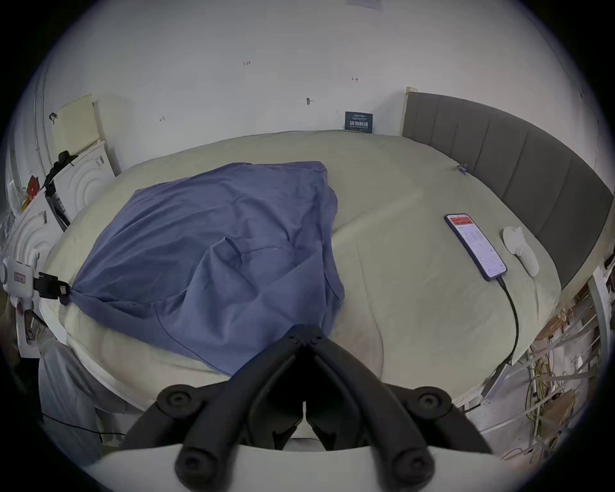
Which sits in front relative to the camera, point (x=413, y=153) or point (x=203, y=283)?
point (x=203, y=283)
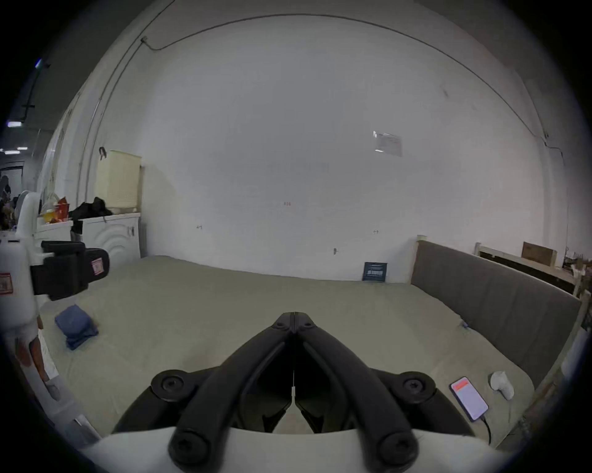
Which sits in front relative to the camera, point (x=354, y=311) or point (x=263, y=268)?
point (x=354, y=311)
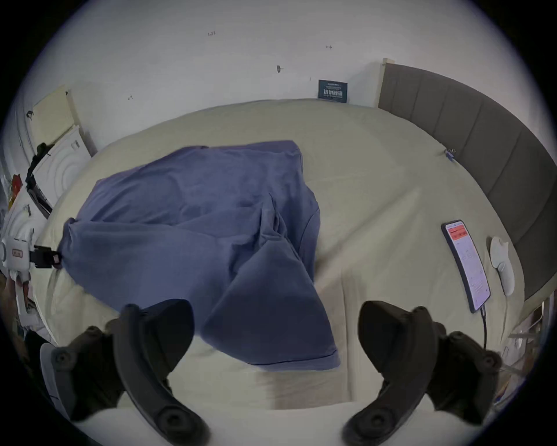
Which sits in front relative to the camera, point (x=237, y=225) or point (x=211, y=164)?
point (x=237, y=225)
